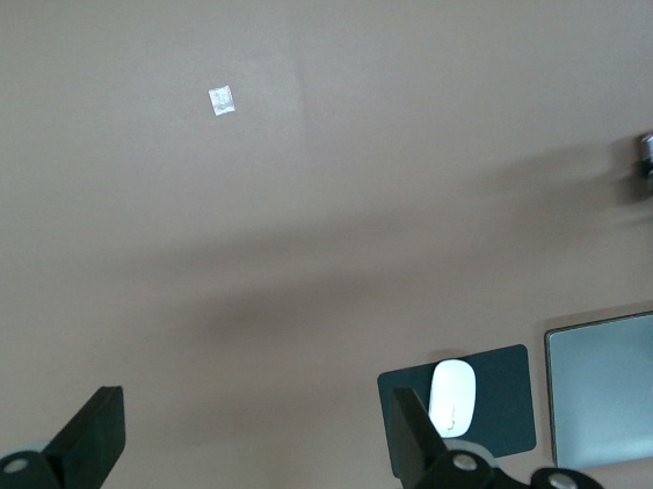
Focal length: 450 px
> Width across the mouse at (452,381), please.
Around 0.06 meters across.
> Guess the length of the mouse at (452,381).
Somewhere around 0.11 meters.
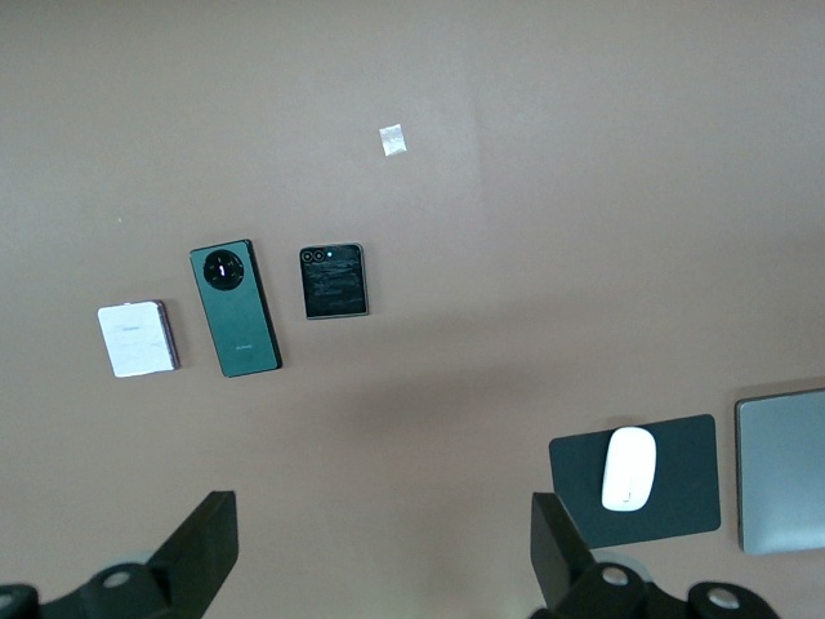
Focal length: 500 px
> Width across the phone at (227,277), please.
Around 0.07 meters across.
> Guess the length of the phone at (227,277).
Somewhere around 0.15 meters.
